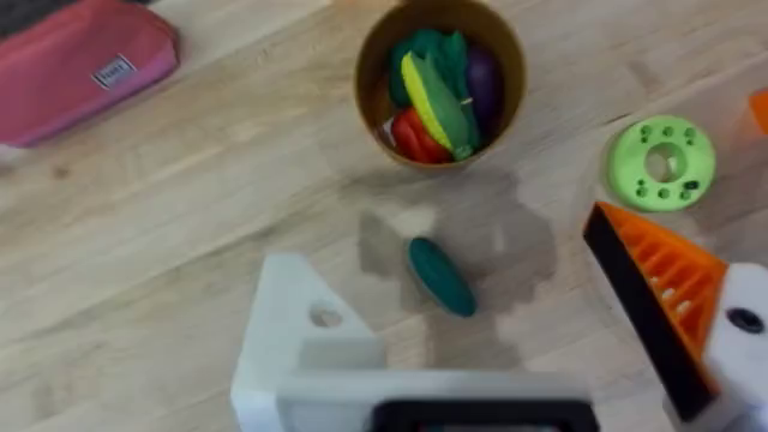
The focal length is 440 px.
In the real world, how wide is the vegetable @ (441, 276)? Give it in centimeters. 3.5 centimetres.
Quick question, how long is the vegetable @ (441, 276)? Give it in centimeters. 9.0 centimetres.
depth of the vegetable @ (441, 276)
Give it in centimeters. 41.1 centimetres.
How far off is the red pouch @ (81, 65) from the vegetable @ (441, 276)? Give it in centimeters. 38.9 centimetres.
